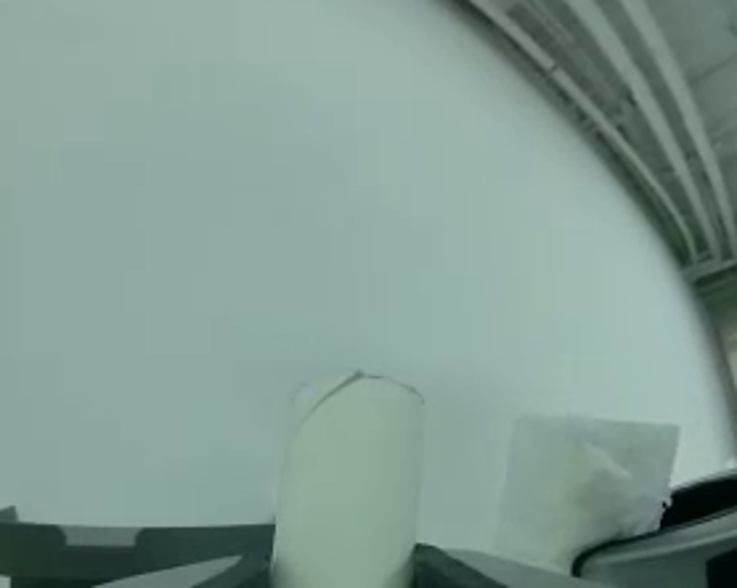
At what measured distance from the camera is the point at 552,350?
63.5cm

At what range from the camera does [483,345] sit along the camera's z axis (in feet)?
1.632

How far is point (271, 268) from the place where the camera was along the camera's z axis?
0.329 metres

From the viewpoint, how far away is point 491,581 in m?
0.078

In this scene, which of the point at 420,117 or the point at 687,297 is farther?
the point at 687,297

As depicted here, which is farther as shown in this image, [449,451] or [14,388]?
[449,451]

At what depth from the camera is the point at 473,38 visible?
1.186m

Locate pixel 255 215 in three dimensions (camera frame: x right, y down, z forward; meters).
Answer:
(-0.097, -0.070, 0.341)

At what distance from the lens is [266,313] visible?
12.12 inches

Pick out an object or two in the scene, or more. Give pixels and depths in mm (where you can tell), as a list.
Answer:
- holder (104,544)
- old roll (345,554): 94 mm

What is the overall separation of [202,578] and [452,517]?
336 mm

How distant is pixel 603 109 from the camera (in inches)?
67.22

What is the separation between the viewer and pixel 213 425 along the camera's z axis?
0.245 m

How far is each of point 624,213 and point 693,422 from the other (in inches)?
37.88

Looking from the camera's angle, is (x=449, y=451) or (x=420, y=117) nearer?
(x=449, y=451)

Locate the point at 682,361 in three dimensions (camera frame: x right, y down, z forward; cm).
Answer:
(143.6, 26.2, 158.6)

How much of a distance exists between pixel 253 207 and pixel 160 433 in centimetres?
20.6

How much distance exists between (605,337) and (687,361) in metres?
1.365
